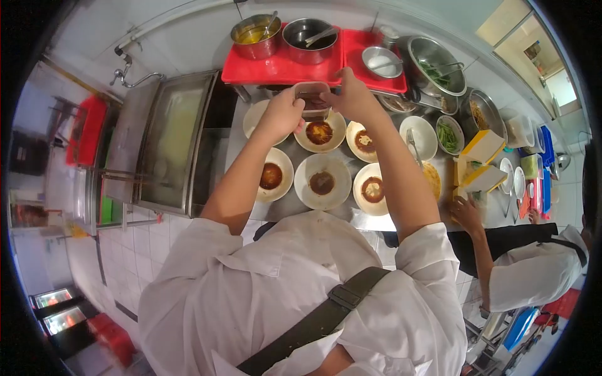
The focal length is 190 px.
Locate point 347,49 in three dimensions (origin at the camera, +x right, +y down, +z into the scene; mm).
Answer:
(128, -398, 440)

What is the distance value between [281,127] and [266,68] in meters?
0.319

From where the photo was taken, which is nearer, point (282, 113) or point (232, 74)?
point (282, 113)

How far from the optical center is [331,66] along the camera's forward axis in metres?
0.450

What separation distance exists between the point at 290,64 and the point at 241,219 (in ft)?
1.466

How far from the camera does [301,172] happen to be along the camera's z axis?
54.5 centimetres

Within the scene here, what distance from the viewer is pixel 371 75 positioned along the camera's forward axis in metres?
0.440

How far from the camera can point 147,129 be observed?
0.622m

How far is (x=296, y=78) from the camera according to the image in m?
0.480

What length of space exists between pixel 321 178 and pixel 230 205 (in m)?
0.300

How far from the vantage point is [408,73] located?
1.399ft

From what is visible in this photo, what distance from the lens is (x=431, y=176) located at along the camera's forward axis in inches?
21.29

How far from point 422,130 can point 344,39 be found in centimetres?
39.6

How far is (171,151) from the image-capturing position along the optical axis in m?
0.615

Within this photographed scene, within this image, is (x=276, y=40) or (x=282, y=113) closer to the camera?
(x=282, y=113)

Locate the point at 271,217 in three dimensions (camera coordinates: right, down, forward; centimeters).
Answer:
(-10.4, 9.7, 62.6)

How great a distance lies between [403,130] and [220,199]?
58.7 centimetres

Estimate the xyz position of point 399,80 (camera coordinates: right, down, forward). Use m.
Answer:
(0.262, -0.290, 0.417)

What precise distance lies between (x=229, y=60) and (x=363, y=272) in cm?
57.8

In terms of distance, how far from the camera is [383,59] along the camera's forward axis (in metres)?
0.440
